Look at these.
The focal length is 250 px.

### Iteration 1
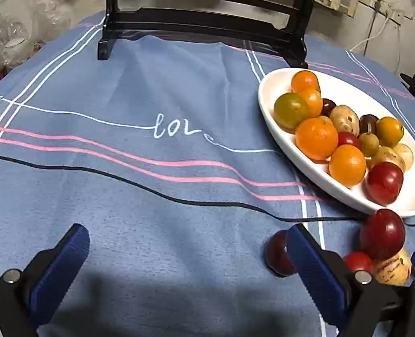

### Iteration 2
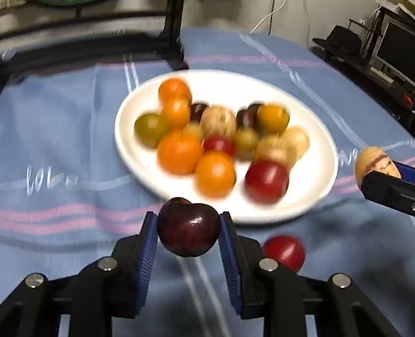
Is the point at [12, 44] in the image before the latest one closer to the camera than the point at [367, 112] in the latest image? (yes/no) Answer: No.

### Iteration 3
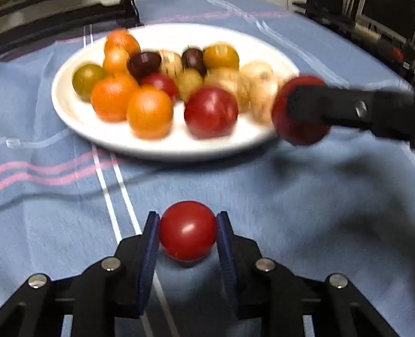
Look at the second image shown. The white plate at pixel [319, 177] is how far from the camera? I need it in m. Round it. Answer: Approximately 0.25 metres.
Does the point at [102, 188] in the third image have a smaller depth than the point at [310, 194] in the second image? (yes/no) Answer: Yes.
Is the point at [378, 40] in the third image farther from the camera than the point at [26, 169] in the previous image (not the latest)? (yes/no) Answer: Yes.
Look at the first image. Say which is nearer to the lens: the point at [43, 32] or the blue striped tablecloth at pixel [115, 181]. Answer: The blue striped tablecloth at pixel [115, 181].
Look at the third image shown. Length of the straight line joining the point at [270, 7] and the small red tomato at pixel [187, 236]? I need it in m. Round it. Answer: Approximately 0.61 metres.
